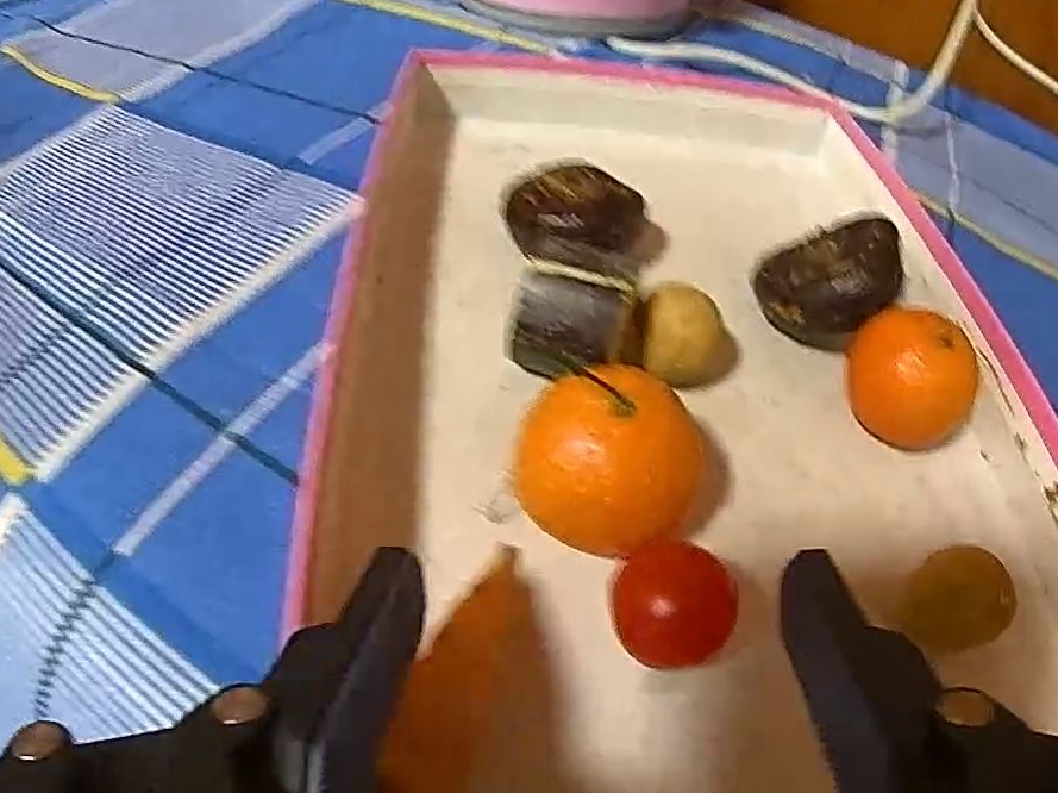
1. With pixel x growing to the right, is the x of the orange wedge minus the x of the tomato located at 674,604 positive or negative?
negative
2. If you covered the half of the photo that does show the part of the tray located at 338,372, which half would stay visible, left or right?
right
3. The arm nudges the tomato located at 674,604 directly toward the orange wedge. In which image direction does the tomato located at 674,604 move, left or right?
left
